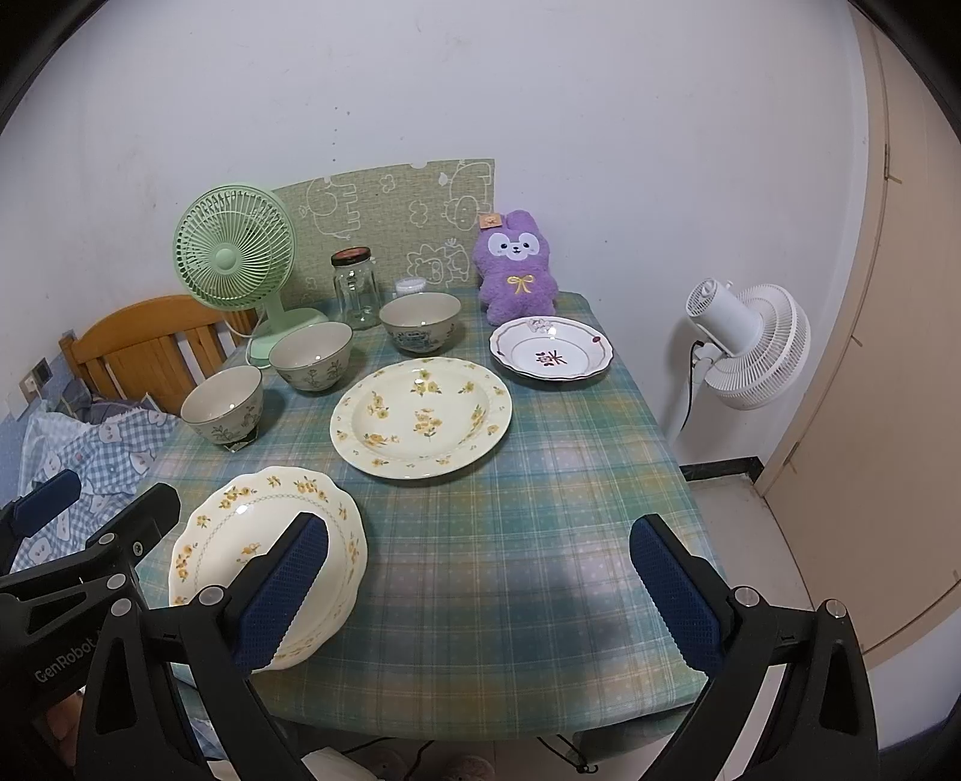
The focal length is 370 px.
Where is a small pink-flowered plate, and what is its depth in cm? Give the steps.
Pixel: (545, 348)
Opposite edges: (490, 349), (612, 349)
Apparent size = 612 − 490 = 122 px
Real size ≈ 17.6 cm
Depth = focal length × real size / apparent size = 370 × 17.6 / 122 = 53.4 cm
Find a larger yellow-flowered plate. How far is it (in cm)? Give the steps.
Pixel: (415, 419)
Opposite edges: (332, 440), (509, 396)
Apparent size = √((509 − 332)² + (440 − 396)²) = 182 px
Real size ≈ 20.4 cm
Depth = focal length × real size / apparent size = 370 × 20.4 / 182 = 41.5 cm
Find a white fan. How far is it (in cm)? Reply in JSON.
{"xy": [758, 331], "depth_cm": 57.2}
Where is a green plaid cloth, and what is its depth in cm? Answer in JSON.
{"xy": [505, 614], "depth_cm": 26.5}
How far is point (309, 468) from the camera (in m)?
0.39
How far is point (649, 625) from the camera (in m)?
0.24
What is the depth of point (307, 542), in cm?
9.4
